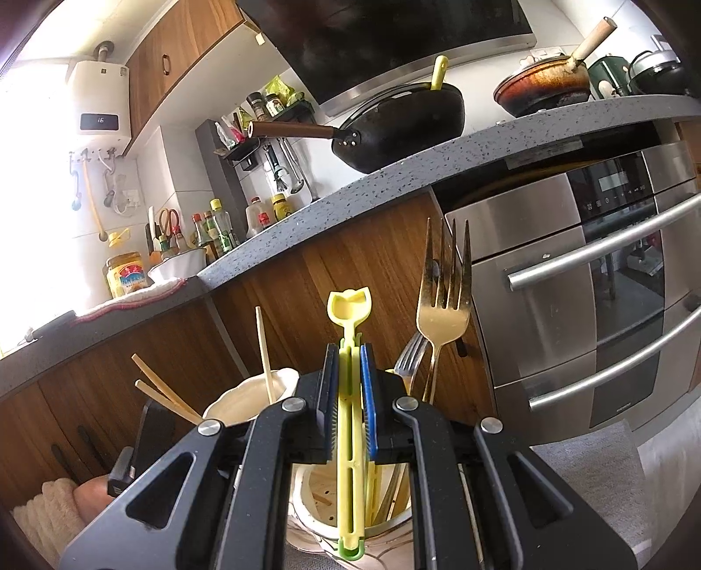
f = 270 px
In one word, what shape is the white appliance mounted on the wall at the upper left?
Rectangular
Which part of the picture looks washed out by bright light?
The window area at left
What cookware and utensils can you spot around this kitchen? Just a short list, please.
Woks, a lidded pot, forks, chopsticks, ladles
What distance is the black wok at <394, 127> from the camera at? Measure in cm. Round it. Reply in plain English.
Depth: 47 cm.
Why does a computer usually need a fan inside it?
A fan moves hot air away from the parts so they don't overheat.
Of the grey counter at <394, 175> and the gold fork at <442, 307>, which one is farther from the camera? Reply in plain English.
Farther: the grey counter
